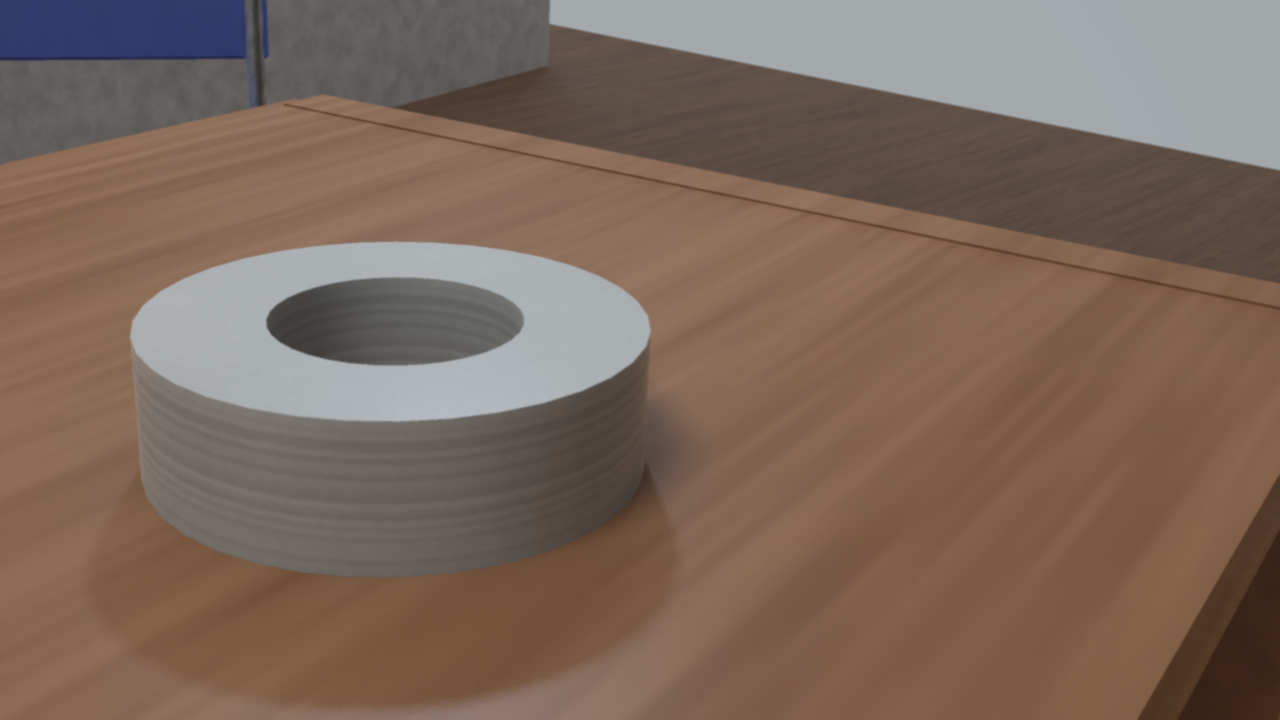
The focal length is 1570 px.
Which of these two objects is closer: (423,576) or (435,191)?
(423,576)

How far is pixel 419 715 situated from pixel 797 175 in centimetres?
408.2

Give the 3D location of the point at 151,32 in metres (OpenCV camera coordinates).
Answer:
(-0.685, -0.459, 2.201)

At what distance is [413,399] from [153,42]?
218.4cm

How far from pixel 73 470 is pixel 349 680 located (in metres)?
0.061

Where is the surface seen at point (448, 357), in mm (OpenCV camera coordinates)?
(-26, 0, 215)

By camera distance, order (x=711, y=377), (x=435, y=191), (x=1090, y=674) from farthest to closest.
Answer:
(x=435, y=191)
(x=711, y=377)
(x=1090, y=674)

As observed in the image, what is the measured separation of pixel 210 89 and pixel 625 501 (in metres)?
4.059

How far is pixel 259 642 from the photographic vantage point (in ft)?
0.529

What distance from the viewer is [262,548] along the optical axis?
0.175 metres

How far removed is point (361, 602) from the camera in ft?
0.556

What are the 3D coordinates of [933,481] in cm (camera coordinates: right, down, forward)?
(3.8, 1.6, 20.4)

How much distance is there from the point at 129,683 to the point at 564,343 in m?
0.065

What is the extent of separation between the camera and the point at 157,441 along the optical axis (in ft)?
0.595

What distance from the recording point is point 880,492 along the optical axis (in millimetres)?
200

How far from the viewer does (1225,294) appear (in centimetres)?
28.0

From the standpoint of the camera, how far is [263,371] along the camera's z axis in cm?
17.9

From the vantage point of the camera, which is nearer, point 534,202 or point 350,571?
point 350,571

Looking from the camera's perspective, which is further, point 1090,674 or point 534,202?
point 534,202

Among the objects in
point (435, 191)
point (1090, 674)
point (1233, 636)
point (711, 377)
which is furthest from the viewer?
point (435, 191)

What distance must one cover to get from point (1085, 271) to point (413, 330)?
0.137m

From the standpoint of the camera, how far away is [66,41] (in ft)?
7.137

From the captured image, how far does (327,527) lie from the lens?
0.172 meters
